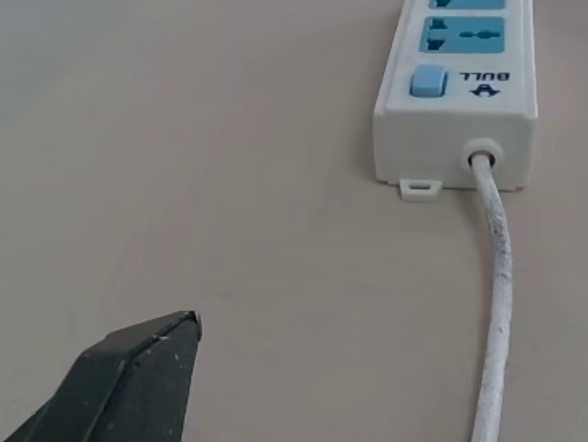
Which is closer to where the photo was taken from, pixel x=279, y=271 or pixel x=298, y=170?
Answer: Pixel x=279, y=271
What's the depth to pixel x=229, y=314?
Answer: 0.206 metres
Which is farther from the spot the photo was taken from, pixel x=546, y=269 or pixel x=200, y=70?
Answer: Pixel x=200, y=70
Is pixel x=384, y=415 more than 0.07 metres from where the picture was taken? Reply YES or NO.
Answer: YES
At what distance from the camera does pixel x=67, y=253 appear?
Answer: 0.243 metres
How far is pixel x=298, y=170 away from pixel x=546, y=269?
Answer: 0.107 metres
